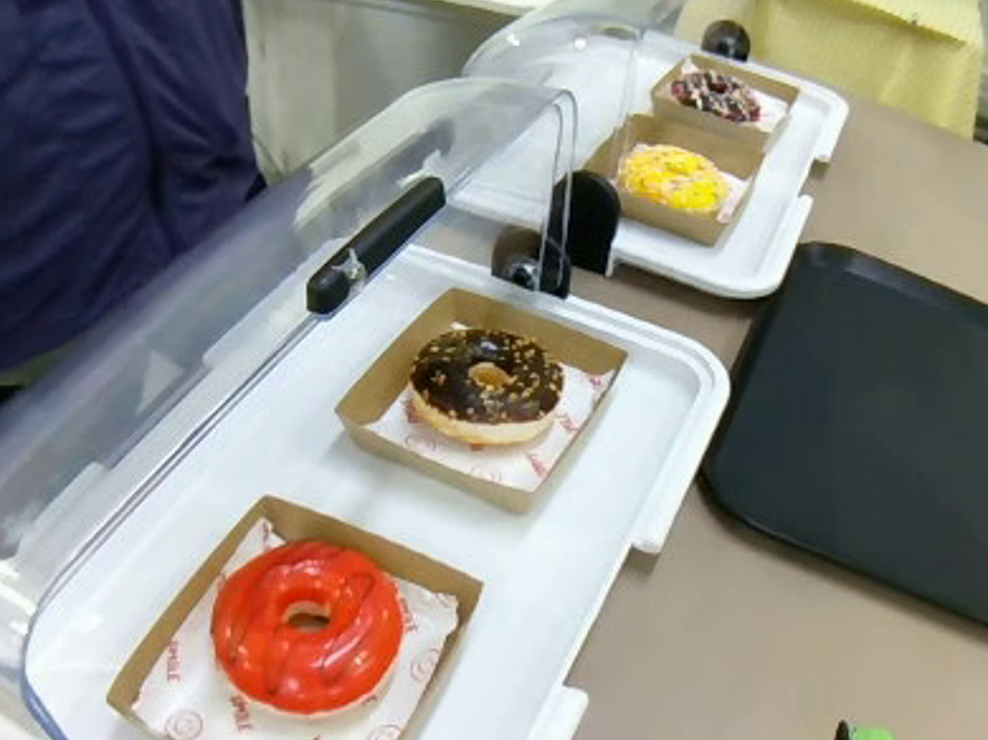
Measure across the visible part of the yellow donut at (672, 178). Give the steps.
Real size ~ 9.3 cm
Edge pixels: (623, 160), (727, 194)
Size in the image = sqrt((727 - 623)**2 + (194 - 160)**2) = 109 px
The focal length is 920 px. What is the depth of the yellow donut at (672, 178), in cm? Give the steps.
Depth = focal length * real size / size in the image = 920 * 9.3 / 109 = 78.5 cm
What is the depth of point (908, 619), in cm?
49.5
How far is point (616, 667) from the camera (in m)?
0.461
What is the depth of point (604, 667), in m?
0.460
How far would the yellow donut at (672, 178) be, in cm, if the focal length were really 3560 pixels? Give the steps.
Depth = focal length * real size / size in the image = 3560 * 9.3 / 109 = 303.7 cm
